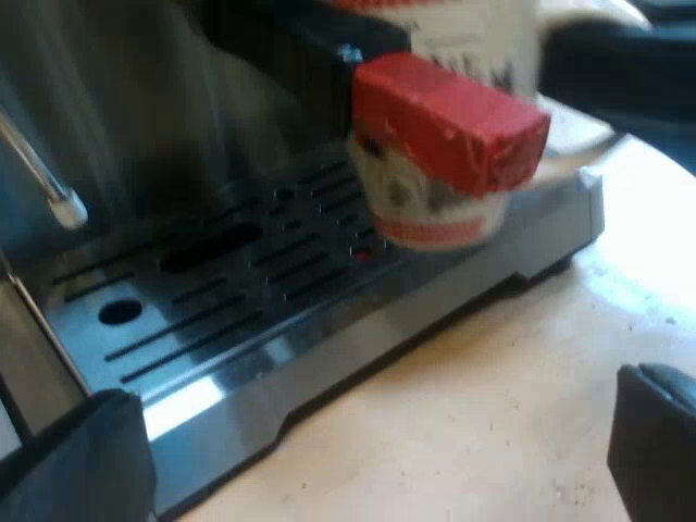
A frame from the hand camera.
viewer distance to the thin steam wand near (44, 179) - 29.0 cm.
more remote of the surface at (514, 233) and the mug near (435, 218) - The surface at (514, 233).
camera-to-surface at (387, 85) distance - 15.4 cm.
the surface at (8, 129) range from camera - 27.2 cm.
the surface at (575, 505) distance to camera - 27.9 cm.
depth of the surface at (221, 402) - 25.9 cm.
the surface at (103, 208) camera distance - 32.7 cm.
